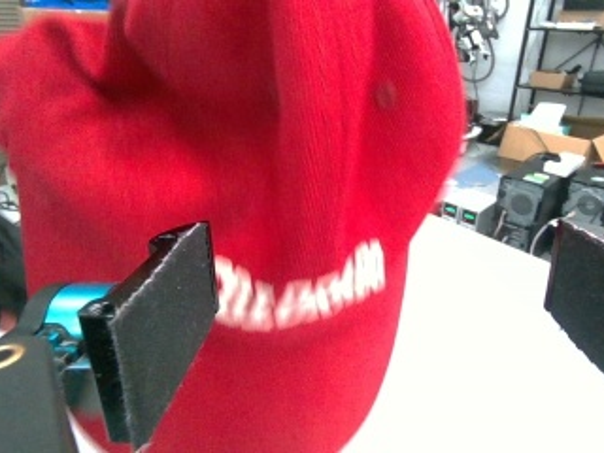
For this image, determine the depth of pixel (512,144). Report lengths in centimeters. That's 236.6 centimeters.
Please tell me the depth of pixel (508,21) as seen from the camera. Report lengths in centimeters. The depth is 281.7 centimeters.
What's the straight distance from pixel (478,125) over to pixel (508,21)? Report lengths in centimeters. About 75.8 centimeters apart.
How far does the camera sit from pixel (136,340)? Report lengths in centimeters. Estimated at 6.5 centimeters.
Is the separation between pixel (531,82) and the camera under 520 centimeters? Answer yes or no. Yes.
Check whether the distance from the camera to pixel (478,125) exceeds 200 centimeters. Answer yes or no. Yes.
